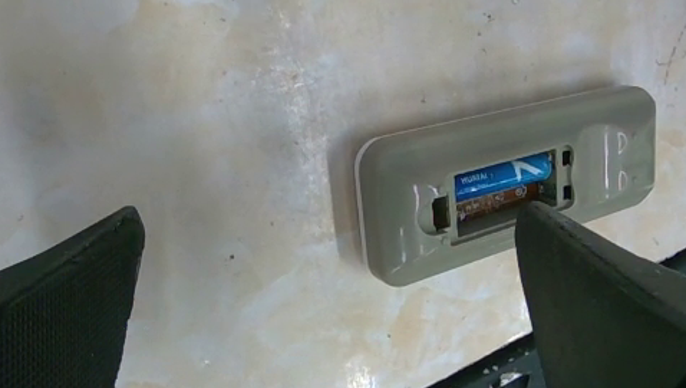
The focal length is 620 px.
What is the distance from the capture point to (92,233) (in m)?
0.123

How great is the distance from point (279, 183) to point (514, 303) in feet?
0.385

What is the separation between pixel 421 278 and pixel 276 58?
0.280 feet

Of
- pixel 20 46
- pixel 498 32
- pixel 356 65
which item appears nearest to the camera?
pixel 20 46

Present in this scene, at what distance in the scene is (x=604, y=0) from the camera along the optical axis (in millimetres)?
243

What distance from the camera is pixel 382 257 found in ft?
0.653

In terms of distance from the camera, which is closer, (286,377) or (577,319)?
(577,319)

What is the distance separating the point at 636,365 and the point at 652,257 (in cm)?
21.9

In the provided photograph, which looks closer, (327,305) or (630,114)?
(327,305)

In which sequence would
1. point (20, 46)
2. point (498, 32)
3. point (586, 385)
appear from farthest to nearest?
point (498, 32), point (20, 46), point (586, 385)

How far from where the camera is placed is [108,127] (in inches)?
6.57

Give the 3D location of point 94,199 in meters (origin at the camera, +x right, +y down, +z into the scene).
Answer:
(-0.068, 0.001, 0.169)

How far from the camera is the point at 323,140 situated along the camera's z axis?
198mm

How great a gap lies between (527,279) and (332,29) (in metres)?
0.097

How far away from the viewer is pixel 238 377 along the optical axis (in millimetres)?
203

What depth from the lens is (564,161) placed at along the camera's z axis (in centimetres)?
22.3

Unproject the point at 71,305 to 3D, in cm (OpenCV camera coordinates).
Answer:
(-4.6, 1.9, 10.6)

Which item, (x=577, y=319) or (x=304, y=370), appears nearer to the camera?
(x=577, y=319)

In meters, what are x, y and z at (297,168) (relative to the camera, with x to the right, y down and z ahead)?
(-0.014, -0.008, 0.196)

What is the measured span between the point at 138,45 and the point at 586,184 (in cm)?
16.2

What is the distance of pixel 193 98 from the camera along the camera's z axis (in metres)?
0.176

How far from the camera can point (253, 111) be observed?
0.607ft

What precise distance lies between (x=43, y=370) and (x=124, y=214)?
0.154 ft
